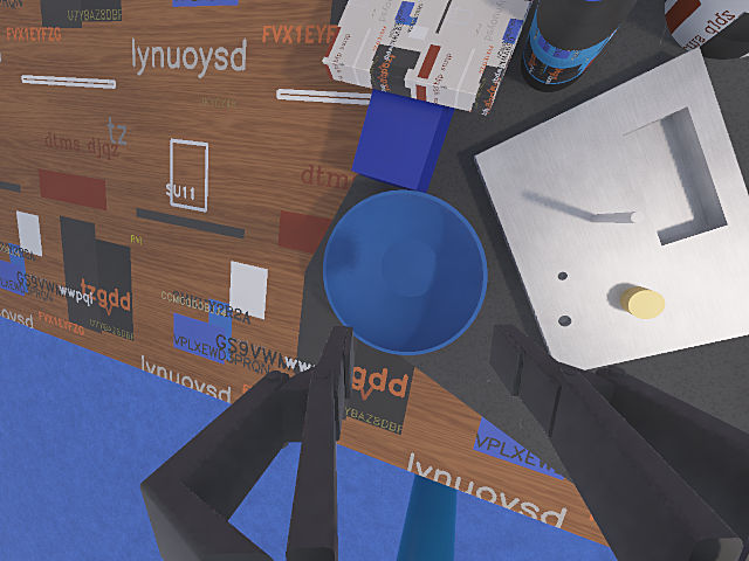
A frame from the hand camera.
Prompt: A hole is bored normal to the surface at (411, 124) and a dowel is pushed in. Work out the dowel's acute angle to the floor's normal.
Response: 0 degrees.

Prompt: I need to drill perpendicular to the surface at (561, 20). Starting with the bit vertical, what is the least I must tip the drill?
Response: 62 degrees.

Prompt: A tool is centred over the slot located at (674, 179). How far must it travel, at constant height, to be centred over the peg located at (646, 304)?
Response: 86 mm.

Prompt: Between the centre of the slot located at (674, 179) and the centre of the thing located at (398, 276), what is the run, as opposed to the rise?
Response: 196 mm.

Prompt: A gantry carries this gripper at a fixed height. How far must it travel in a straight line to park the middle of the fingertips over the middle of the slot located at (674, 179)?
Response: 170 mm.

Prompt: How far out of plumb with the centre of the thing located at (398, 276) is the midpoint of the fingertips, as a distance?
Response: 37 mm.

